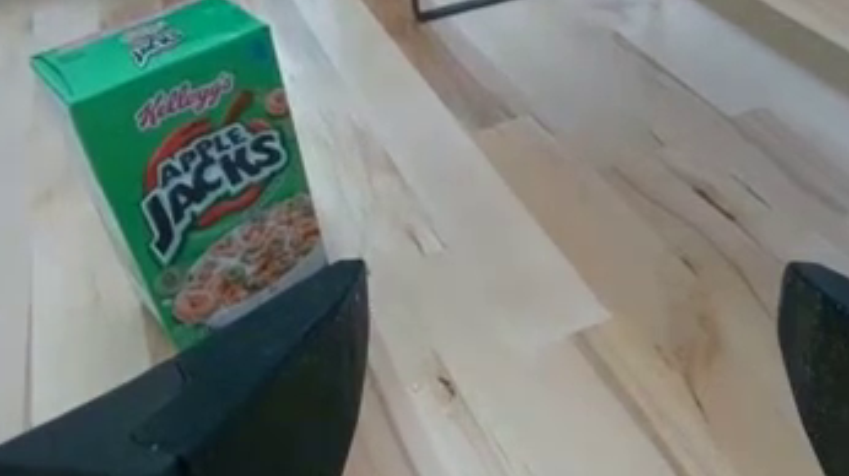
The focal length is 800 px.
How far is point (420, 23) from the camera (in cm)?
54.1
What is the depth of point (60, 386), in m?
0.310
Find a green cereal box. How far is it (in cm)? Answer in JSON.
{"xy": [165, 84], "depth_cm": 26.5}
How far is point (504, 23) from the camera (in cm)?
53.5
